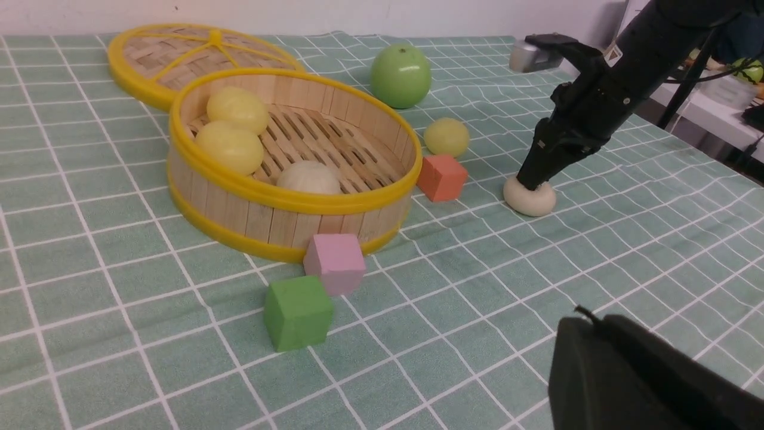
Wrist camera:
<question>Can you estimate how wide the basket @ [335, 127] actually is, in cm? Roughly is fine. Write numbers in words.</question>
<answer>twenty centimetres</answer>
